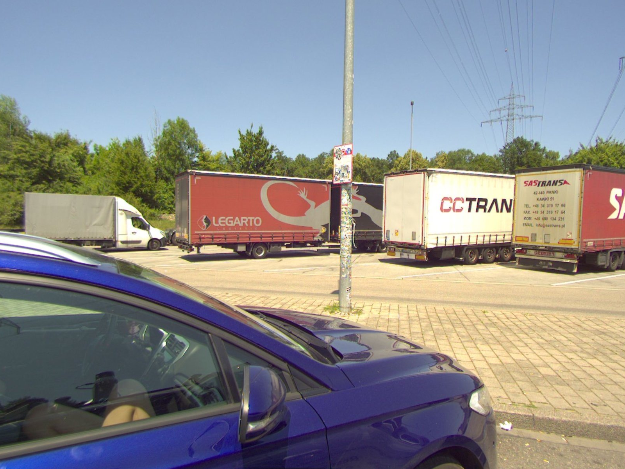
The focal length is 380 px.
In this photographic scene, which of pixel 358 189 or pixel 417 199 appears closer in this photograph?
pixel 417 199

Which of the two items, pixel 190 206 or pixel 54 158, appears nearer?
pixel 190 206

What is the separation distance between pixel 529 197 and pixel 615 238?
400 centimetres

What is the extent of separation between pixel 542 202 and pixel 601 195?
2252 mm

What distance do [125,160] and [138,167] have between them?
1.36 m

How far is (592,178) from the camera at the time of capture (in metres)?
15.2

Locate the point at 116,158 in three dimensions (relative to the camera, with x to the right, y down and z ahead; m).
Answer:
(-19.03, -7.09, 36.45)

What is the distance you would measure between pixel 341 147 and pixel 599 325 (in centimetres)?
471

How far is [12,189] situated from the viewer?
90.3ft

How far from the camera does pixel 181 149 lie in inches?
1816

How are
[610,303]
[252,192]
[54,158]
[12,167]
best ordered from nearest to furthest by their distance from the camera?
[610,303] → [252,192] → [12,167] → [54,158]

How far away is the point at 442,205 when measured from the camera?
16.6 meters

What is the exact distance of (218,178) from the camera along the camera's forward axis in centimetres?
1776

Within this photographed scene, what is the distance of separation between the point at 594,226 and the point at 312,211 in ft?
39.8

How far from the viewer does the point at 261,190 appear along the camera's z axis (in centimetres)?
1897

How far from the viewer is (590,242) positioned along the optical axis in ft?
49.8

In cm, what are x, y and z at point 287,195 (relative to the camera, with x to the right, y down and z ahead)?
(-131, -192, 1969)

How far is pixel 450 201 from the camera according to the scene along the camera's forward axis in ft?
55.5

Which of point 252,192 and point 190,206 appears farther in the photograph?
point 252,192

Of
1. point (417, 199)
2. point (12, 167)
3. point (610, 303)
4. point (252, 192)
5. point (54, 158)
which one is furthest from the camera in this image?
point (54, 158)

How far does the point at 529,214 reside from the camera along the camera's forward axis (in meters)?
16.2

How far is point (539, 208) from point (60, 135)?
47514 mm

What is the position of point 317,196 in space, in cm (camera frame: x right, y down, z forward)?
(25, -195, 2080)
